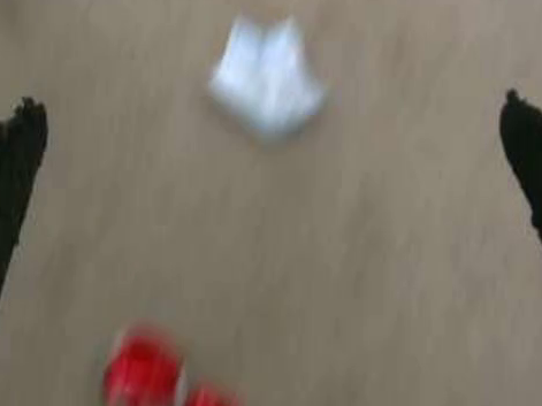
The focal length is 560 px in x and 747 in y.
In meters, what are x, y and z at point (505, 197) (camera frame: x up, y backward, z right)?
(0.007, -0.642, 0.259)

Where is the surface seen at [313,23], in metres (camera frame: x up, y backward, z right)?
(0.167, -0.686, 0.053)

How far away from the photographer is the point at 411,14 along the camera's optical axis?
724mm

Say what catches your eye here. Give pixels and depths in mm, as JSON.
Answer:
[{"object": "tissue", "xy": [266, 79], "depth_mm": 617}]

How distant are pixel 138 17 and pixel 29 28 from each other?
0.402 feet

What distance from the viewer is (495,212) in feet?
2.073

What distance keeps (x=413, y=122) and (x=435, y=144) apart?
3.0 cm

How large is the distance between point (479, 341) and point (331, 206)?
0.558ft

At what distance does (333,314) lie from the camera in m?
0.549

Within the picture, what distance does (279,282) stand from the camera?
0.551m

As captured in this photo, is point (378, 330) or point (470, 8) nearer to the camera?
point (378, 330)

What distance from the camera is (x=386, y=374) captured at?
1.765 feet

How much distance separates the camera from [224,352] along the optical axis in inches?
20.27

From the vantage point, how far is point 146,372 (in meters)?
0.441

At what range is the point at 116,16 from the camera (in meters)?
0.630

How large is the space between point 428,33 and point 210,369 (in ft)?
1.407

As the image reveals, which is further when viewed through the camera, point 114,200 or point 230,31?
point 230,31
